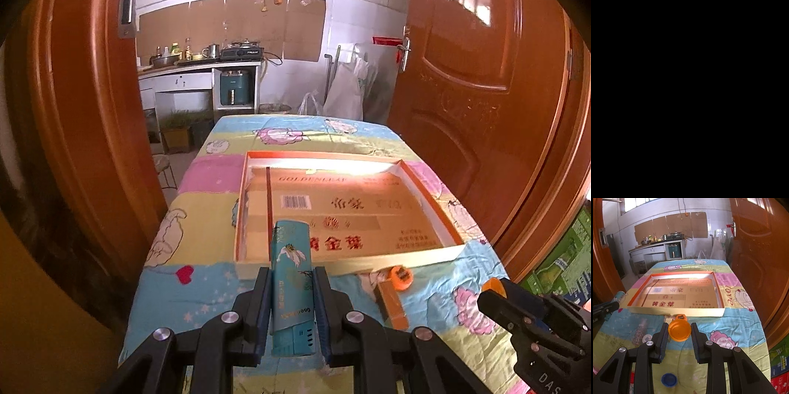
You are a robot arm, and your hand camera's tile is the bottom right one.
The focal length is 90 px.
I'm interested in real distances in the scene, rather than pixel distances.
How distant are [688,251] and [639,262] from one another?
1140mm

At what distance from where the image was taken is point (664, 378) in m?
0.118

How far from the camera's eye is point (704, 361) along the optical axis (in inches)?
2.39

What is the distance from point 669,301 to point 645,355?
25.5 centimetres

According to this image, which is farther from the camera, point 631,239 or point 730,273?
point 631,239

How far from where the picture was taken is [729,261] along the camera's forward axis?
1482 millimetres

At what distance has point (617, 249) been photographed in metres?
1.925

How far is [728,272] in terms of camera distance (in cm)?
48.2

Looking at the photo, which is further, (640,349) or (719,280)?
(719,280)

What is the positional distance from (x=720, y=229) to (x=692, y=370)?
7.678ft

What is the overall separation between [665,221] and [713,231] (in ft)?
3.651

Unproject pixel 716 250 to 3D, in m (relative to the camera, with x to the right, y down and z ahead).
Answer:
(0.433, -0.758, 1.374)

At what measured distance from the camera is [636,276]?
212.7cm

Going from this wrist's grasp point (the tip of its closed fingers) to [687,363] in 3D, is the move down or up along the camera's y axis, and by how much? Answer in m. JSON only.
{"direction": "down", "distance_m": 0.092}

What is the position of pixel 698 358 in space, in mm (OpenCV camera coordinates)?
(8, 48, 61)

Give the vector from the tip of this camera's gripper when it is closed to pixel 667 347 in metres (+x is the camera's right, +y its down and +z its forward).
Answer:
(-0.038, 0.072, 0.057)

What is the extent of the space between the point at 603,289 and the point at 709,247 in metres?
2.104

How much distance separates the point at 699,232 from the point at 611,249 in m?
2.357

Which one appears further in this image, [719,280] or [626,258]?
[626,258]

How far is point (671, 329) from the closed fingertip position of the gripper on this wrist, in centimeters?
1.8

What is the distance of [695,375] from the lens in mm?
131

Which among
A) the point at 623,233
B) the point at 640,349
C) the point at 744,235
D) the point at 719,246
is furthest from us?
the point at 623,233

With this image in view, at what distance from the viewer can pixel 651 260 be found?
6.365 ft

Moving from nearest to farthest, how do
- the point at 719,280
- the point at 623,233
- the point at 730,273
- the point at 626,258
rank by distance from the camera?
1. the point at 719,280
2. the point at 730,273
3. the point at 623,233
4. the point at 626,258

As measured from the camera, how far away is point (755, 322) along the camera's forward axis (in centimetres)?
21.8

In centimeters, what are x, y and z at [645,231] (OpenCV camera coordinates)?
(-107.7, -164.8, 171.5)

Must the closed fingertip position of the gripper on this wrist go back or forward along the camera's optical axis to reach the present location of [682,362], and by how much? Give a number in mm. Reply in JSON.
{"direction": "forward", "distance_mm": 29}
